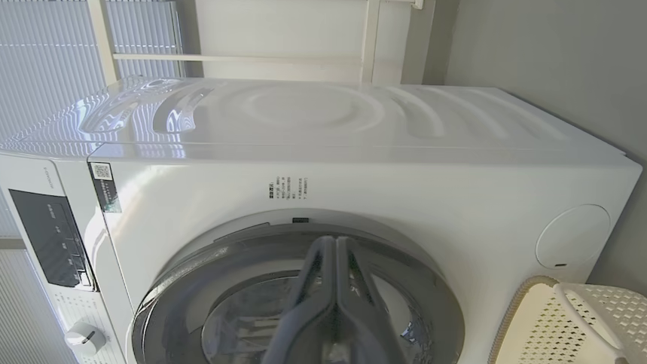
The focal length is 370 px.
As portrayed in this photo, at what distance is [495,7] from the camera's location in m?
0.863

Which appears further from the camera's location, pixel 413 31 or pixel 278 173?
pixel 413 31

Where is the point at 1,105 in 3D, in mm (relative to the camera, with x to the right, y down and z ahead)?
(-1112, -264, 1254)

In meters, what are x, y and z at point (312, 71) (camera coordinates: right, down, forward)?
(-0.033, -0.342, 1.152)

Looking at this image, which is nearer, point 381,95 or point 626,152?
point 626,152

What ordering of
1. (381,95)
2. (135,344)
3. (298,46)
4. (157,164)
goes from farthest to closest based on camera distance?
(298,46) → (381,95) → (135,344) → (157,164)

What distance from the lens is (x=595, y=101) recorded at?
0.558m

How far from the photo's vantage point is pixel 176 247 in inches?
18.14

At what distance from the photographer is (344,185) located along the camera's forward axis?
42.7 cm

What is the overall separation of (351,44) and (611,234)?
83.7cm

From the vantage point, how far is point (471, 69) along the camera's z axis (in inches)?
38.30

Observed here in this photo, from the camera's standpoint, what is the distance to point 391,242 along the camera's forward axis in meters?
0.420

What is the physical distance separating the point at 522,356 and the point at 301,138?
1.569 feet

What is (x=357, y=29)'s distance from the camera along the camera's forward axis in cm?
109.7

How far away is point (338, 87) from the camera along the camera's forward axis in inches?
26.56

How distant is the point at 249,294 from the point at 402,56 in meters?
0.953

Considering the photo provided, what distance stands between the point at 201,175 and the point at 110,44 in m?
0.880

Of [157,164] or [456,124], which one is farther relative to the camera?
[456,124]

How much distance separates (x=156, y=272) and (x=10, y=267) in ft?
5.153

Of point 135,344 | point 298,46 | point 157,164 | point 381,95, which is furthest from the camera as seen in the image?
point 298,46

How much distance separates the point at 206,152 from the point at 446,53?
2.930 ft

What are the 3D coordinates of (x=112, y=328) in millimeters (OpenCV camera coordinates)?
(-303, 212, 526)

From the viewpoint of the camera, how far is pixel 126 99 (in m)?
0.584
